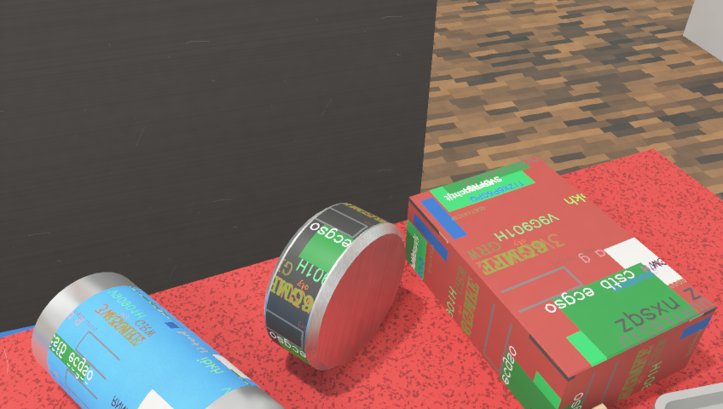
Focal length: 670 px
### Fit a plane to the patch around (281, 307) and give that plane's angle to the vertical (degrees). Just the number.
23

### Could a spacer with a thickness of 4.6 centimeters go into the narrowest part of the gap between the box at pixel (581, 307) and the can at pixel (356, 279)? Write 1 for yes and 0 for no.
0

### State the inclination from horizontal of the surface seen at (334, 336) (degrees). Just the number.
90

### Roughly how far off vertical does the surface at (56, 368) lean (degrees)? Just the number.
18

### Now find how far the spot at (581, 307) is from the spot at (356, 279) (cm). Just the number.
11.3

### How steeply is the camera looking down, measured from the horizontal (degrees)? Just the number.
40

